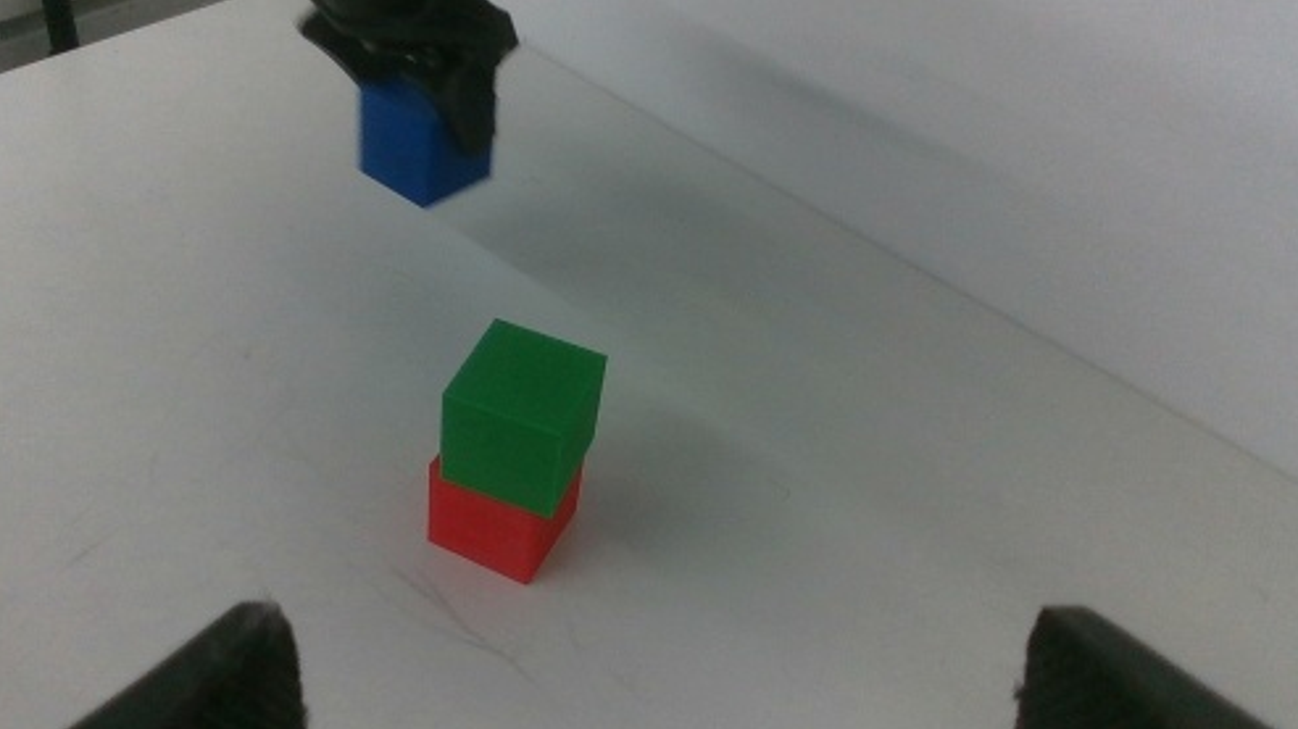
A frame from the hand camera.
For someone facing the lens head-on, which arm, right or left, could reach the blue cube near (412, 159) without crossing their body?
Answer: Right.
If objects in the photo were listed from top to bottom, which of the green cube near (525, 393) or the blue cube near (412, 159) would come later?
Answer: The green cube.
To move the blue cube near (412, 159) toward the frame edge it is already nearest, should the wrist yaw right or left?
Answer: Right.
